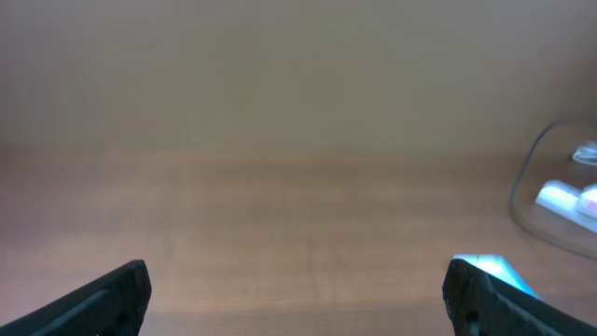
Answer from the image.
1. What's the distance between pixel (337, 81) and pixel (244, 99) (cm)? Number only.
18.5
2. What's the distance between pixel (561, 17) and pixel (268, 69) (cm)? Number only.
59.1
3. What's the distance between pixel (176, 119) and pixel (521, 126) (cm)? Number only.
76.9
